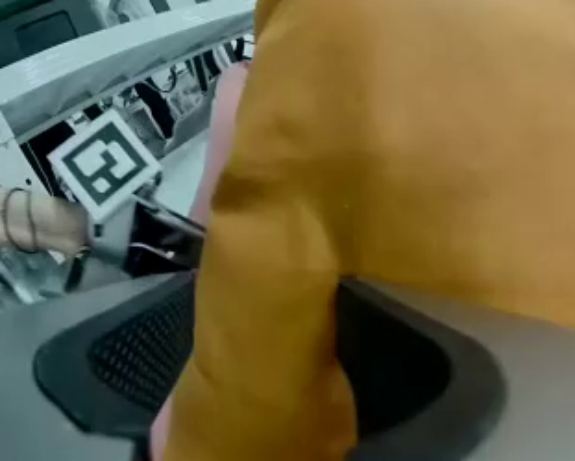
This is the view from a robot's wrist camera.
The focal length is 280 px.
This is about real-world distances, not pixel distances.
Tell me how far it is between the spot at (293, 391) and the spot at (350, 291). about 5.2 centimetres
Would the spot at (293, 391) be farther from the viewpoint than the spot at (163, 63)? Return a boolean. false
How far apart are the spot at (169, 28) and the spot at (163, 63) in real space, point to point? about 60.7 centimetres
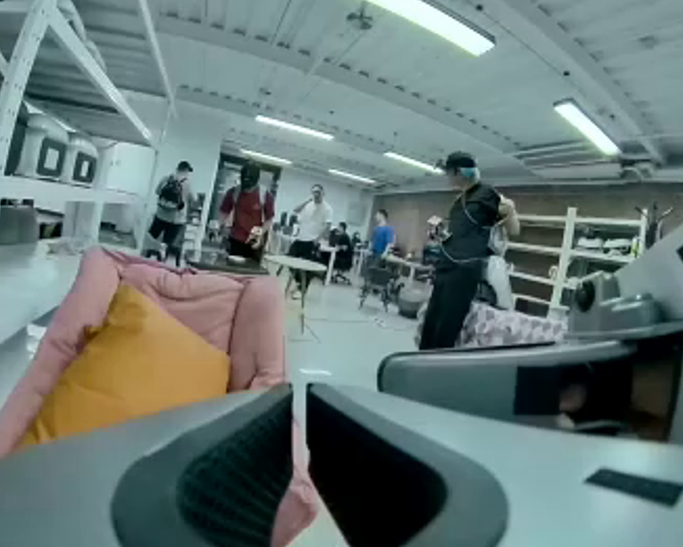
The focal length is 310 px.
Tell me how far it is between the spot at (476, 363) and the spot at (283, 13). about 320.0 centimetres
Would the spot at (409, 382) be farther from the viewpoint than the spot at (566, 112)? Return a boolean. false
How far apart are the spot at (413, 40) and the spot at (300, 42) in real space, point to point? about 114.3 centimetres
